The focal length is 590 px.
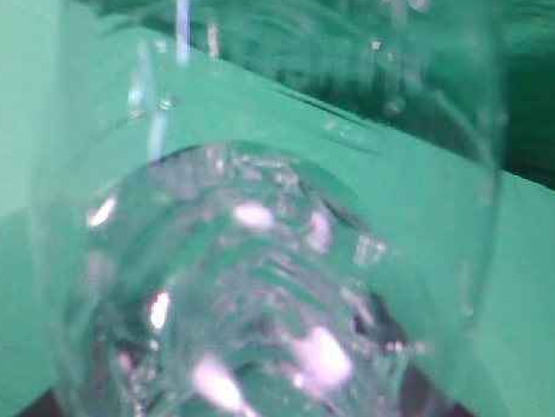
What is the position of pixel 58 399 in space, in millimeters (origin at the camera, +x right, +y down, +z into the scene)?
(-30, 26, 82)

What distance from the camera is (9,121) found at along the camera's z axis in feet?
1.427

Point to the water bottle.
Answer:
(268, 248)

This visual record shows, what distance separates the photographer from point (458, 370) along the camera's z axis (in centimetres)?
35.3

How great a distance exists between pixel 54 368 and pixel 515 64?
39.8cm

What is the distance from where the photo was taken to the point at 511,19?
0.457m

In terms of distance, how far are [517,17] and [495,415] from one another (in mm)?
289

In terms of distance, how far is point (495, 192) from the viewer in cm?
47.6

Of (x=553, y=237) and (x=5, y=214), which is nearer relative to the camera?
(x=5, y=214)

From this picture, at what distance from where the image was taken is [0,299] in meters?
0.333

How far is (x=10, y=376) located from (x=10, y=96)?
0.796ft

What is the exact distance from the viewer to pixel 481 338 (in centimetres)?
37.3

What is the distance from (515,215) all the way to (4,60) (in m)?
0.432

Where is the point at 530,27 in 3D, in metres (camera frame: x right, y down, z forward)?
(0.191, -0.138, 0.453)

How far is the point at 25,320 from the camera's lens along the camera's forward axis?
1.071 ft

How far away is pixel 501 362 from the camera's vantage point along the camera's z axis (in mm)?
362

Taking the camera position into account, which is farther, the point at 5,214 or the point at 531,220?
the point at 531,220
